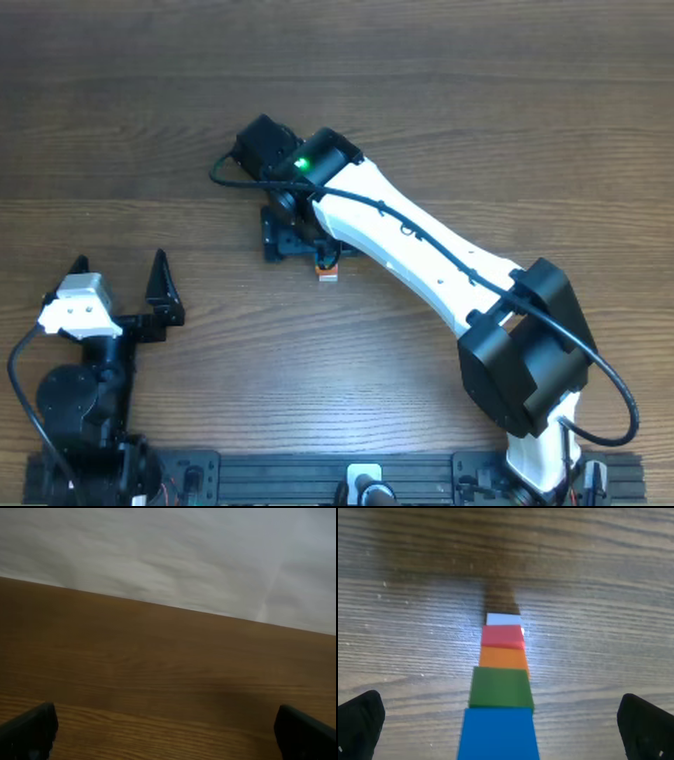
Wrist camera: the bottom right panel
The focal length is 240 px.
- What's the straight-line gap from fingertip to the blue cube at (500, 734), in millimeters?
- About 20 mm
